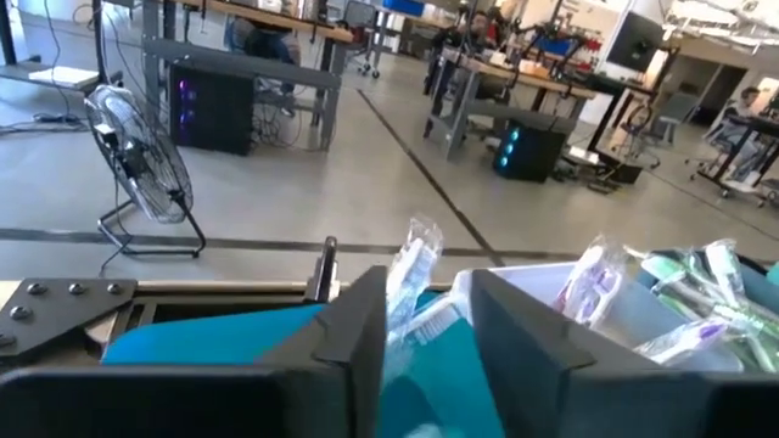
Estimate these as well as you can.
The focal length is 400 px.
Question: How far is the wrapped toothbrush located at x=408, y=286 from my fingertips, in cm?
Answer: 11.1 cm

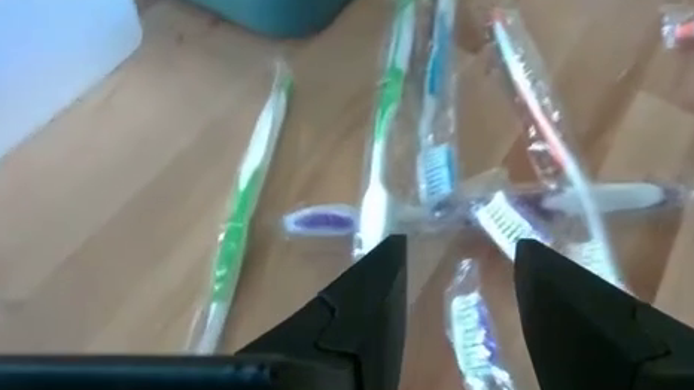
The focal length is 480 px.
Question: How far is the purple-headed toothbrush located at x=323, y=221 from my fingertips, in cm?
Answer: 10.9 cm

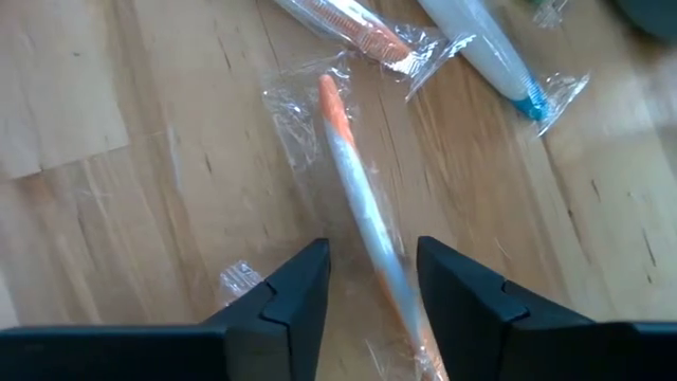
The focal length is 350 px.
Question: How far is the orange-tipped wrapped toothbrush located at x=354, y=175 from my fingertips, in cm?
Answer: 2.5 cm

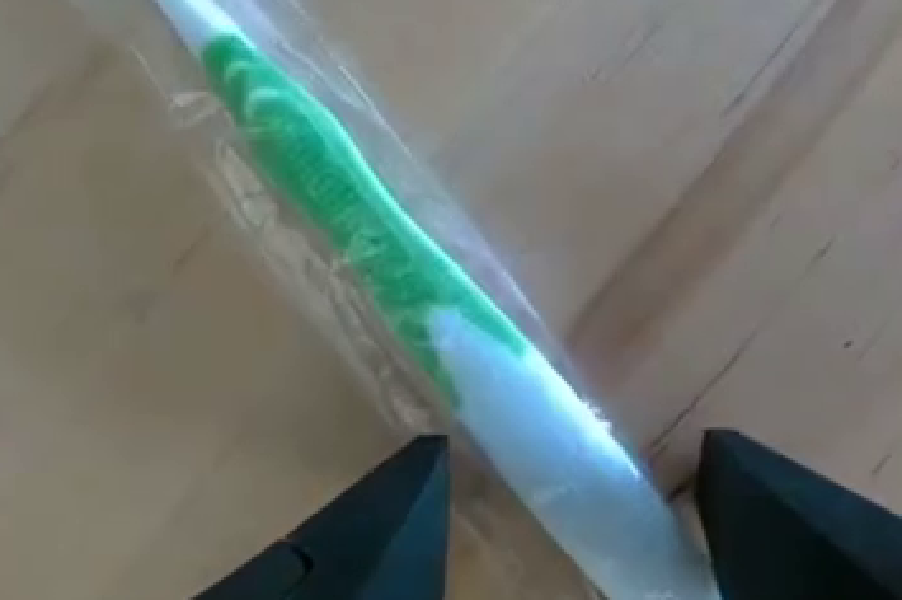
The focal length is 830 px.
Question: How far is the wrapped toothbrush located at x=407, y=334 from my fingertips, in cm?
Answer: 3.1 cm

